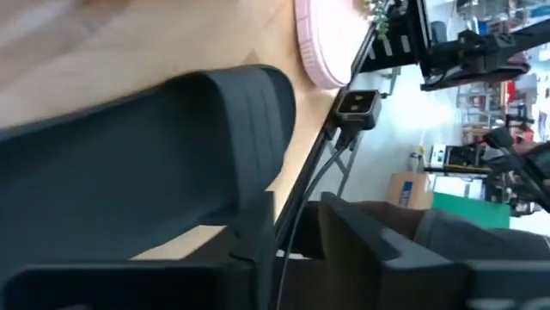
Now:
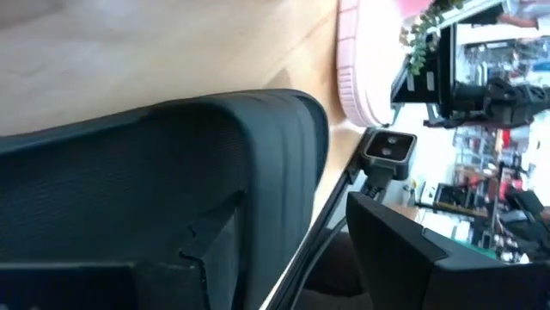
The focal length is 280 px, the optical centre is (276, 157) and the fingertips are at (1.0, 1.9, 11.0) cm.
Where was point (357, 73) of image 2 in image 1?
[314, 45]
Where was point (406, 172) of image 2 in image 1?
[372, 121]
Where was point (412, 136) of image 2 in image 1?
[375, 91]
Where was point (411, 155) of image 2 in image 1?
[374, 106]
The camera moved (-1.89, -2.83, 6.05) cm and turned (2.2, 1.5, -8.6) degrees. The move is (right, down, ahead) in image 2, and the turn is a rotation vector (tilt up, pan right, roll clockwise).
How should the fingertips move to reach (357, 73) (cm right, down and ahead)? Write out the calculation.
Match in image 1: (314, 45)
Lens distortion: small
Corrected for the turn = (314, 45) rotated by (-2.2, -1.5, 8.6) degrees = (321, 64)
Shift in x = 321 - 357 = -36 px
Pixels from centre = 321 - 276 = 45 px
Depth = (focal length * move right - pixels from centre * move ahead) / shift = (280 * (-1.89) - 45 * 6.05) / (-36) = (-529.2 - 272.25) / (-36) = -801.45 / (-36) = 22.3 cm
Right of the camera = (x - centre x) * depth / focal length = (357 - 276) * 22.3 / 280 = 6.5 cm
Down from the camera = (y - centre y) * depth / focal length = (73 - 157) * 22.3 / 280 = -6.7 cm
Offset = (right, down, depth) - fingertips = (6.5, -6.7, 22.3) - (1.0, 1.9, 11.0) = (5.5, -8.6, 11.3) cm
Between the fingers? no
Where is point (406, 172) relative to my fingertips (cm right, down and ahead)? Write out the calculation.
Match in image 1: (372, 121)
Lens distortion: small
Corrected for the turn = (372, 121) rotated by (-2.2, -1.5, 8.6) degrees = (367, 146)
Shift in x = 367 - 406 = -39 px
Pixels from centre = 367 - 276 = 91 px
Depth = (focal length * move right - pixels from centre * move ahead) / shift = (280 * (-1.89) - 91 * 6.05) / (-39) = (-529.2 - 550.55) / (-39) = -1079.75 / (-39) = 27.7 cm
Right of the camera = (x - centre x) * depth / focal length = (406 - 276) * 27.7 / 280 = 12.9 cm
Down from the camera = (y - centre y) * depth / focal length = (172 - 157) * 27.7 / 280 = 1.5 cm
Offset = (right, down, depth) - fingertips = (12.9, 1.5, 27.7) - (1.0, 1.9, 11.0) = (11.9, -0.4, 16.7) cm
Between the fingers? no
